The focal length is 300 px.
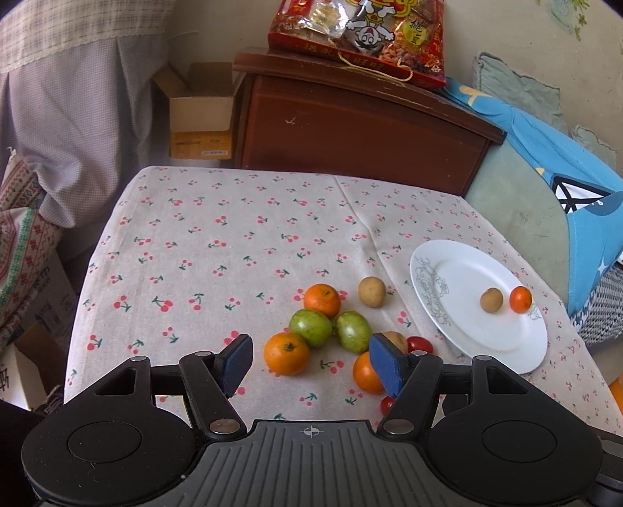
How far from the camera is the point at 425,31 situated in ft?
1.56

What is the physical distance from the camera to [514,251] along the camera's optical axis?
425 millimetres

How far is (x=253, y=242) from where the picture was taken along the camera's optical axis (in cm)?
30.3

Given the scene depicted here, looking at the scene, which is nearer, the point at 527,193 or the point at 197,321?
the point at 197,321

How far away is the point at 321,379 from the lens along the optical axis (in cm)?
20.4

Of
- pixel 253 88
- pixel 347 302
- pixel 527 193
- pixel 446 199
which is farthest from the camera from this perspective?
pixel 446 199

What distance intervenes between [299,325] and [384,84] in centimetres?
36.4

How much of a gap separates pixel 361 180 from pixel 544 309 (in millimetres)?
351

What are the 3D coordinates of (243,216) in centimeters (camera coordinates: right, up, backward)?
(-7.8, 4.3, -33.2)

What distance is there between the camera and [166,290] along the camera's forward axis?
230 millimetres

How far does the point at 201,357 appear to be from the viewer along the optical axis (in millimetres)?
95

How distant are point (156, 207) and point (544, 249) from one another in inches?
22.24

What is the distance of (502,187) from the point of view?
470 mm

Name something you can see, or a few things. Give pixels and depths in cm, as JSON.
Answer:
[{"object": "white plate", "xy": [471, 343], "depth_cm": 24.9}, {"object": "cardboard box", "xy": [201, 113], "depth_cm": 48.7}, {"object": "red snack bag", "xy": [360, 33], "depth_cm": 48.0}, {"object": "brown round fruit", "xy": [492, 300], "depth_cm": 28.8}, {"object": "dark wooden cabinet", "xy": [352, 129], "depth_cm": 43.5}]

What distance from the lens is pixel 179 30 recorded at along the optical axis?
1.856 feet

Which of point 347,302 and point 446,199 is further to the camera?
point 446,199

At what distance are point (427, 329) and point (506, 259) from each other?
0.863ft

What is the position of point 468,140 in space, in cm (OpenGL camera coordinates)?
(29.2, 21.4, -47.0)
